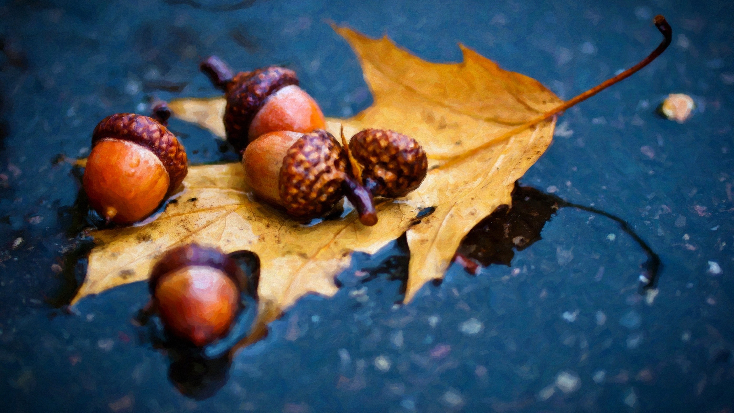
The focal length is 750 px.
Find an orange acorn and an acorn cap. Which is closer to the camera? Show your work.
Orange acorn: at (262, 101), depth ≈ 13.1 cm
Acorn cap: at (197, 259), depth ≈ 10.8 cm
Comparison: 10.8 < 13.1
Closer: acorn cap
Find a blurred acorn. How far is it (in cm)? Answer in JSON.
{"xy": [197, 292], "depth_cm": 10.5}
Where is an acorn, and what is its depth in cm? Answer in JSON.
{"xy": [304, 175], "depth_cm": 11.7}
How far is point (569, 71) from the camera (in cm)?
15.2
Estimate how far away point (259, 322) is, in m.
0.111
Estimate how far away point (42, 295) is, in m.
0.114
